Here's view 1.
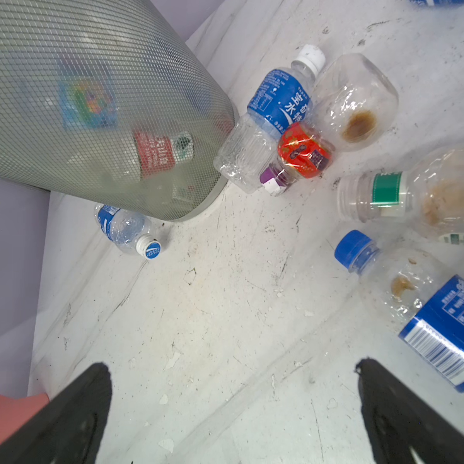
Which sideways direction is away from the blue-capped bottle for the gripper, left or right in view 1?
Right
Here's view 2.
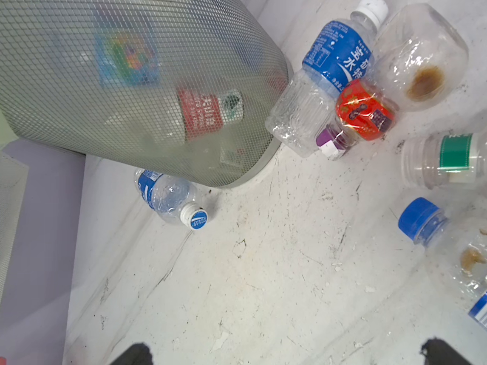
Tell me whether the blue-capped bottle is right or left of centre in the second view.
Left
